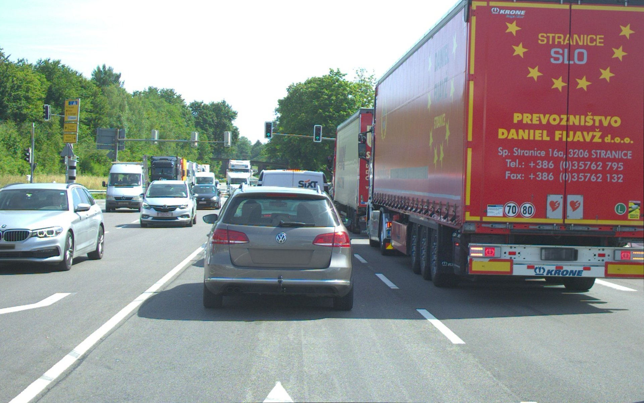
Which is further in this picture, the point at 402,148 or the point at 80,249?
the point at 402,148

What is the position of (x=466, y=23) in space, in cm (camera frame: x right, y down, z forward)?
(192, -226, 1509)

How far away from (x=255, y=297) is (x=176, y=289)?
1710mm

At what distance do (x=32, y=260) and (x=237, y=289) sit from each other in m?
7.31

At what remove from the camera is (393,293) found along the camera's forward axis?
16.3 meters

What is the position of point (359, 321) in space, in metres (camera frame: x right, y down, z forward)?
(0.44, 1.37, 12.79)

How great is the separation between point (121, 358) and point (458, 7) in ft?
23.5

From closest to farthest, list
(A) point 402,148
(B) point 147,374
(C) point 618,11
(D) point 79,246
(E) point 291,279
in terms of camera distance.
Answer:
1. (B) point 147,374
2. (E) point 291,279
3. (C) point 618,11
4. (D) point 79,246
5. (A) point 402,148

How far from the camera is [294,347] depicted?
10614 millimetres

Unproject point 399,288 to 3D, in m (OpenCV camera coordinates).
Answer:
(1.17, 1.33, 16.92)

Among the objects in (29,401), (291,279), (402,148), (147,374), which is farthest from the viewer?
(402,148)

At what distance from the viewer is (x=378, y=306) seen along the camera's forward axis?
14354 mm

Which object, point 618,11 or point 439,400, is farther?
point 618,11

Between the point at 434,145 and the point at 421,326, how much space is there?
640cm

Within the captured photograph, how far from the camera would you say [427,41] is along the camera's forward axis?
20.0 meters

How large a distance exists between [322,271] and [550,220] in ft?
11.1

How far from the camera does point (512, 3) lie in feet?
47.1

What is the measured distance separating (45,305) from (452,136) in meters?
6.17

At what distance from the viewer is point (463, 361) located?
32.4 feet

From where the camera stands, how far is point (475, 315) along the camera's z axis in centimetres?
1380

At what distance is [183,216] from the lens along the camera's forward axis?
40258 mm

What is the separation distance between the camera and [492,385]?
873 centimetres
